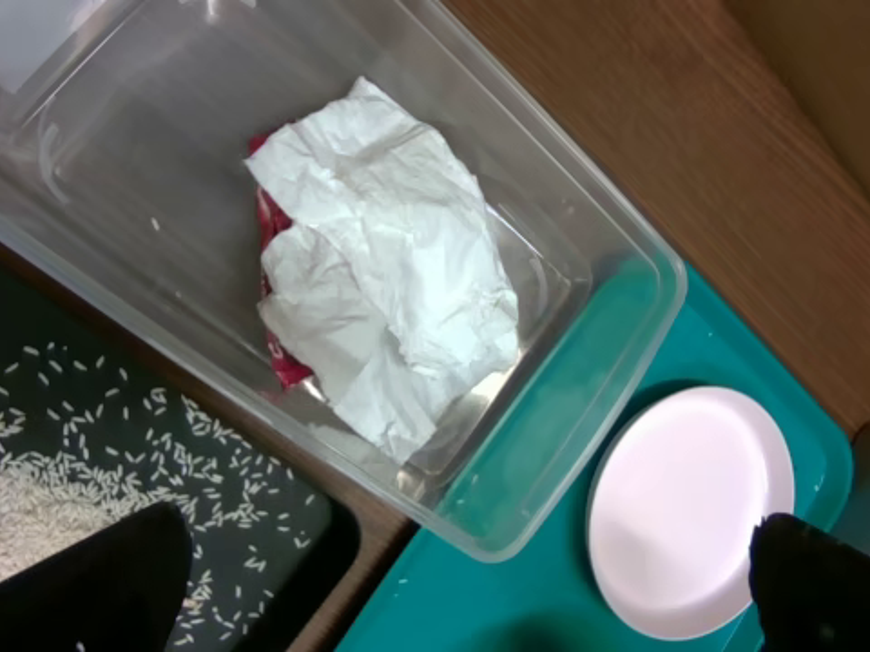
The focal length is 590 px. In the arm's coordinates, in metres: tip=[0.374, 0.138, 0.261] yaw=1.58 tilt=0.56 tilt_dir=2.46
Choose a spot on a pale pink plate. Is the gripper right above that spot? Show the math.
Pale pink plate: pixel (695, 477)
Where the gripper would land: (311, 377)
Error right in the picture ≈ 0.286 m
Error up in the picture ≈ -0.091 m
Picture right, in the arm's axes = (cos(yaw), sin(yaw)) = (cos(1.58), sin(1.58)) = (-0.009, 1.000)
Picture up, in the arm's axes = (-sin(yaw), cos(yaw)) = (-1.000, -0.009)
Move = error right * picture right + error up * picture up = 0.286 * (-0.009, 1.000) + (-0.091) * (-1.000, -0.009) = (0.088, 0.287) m
Target = tip + move = (0.374, 0.138) + (0.088, 0.287) = (0.462, 0.425) m
Distance to move = sqrt(0.088^2 + 0.287^2) = 0.300 m
Lined up (within 0.02 m)? 0.300 >= 0.02, so no
